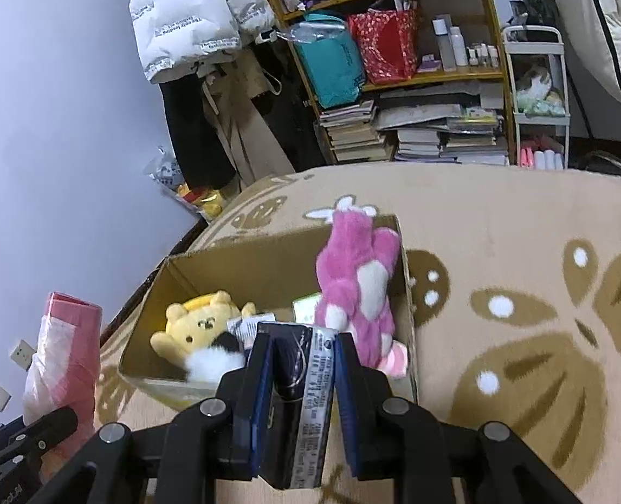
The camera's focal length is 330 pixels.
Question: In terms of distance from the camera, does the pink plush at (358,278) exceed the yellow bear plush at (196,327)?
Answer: No

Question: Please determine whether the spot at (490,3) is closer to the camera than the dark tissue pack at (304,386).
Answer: No

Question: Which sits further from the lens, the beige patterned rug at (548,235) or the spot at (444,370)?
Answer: beige patterned rug at (548,235)

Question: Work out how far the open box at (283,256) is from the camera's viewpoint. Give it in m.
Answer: 0.317

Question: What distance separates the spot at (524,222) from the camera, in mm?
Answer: 358

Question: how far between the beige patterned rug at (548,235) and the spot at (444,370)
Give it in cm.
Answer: 21.8

